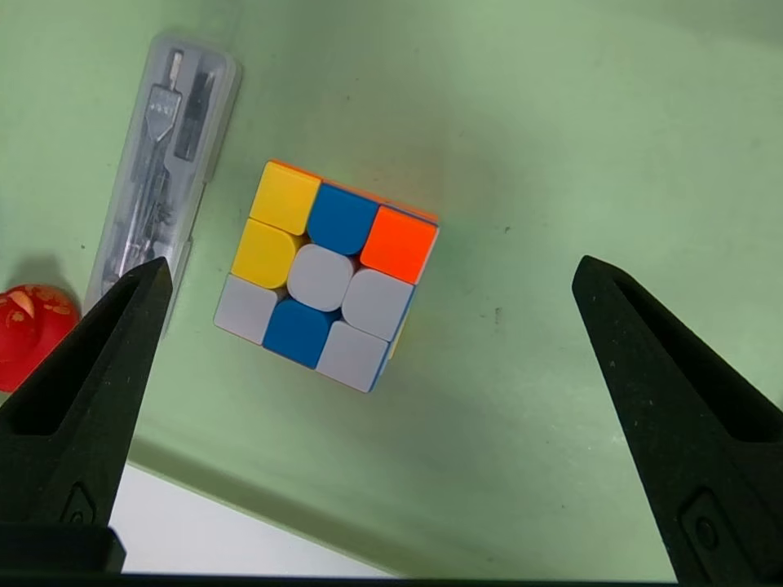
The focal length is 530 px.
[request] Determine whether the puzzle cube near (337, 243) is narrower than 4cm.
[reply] nope
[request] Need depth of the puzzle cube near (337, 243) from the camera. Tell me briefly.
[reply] The camera sees the puzzle cube near (337, 243) at a depth of 162mm.
